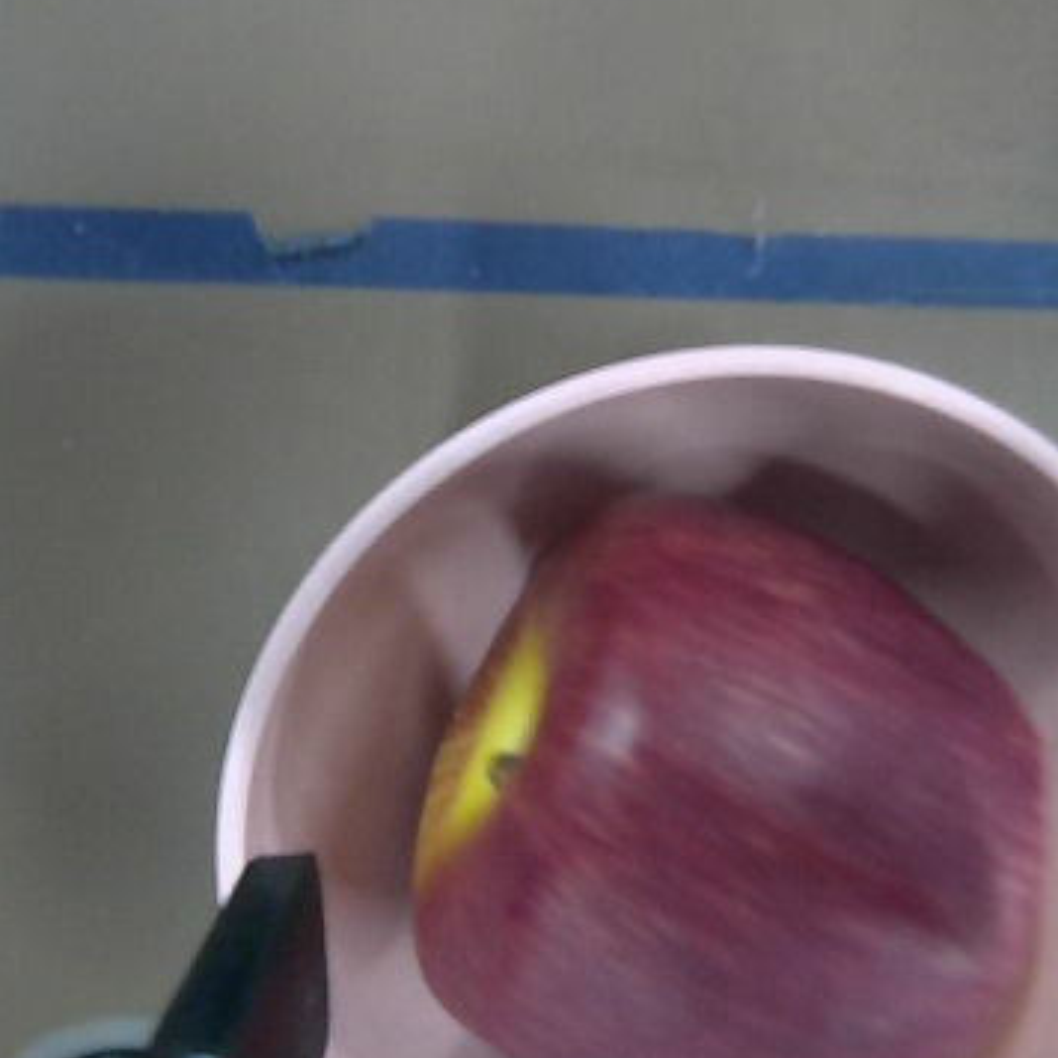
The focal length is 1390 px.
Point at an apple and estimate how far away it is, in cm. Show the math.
Pixel: (726, 851)
Edges: (458, 711), (1030, 961)
Apparent span = √((1030 - 458)² + (961 - 711)²) = 624 px
True span ≈ 8.1 cm
Depth = focal length × true span / apparent span = 1390 × 8.1 / 624 = 18.0 cm
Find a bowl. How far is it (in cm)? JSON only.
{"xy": [878, 459], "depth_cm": 19.6}
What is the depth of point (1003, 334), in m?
0.21
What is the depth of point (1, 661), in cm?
20.6
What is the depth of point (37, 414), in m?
0.20
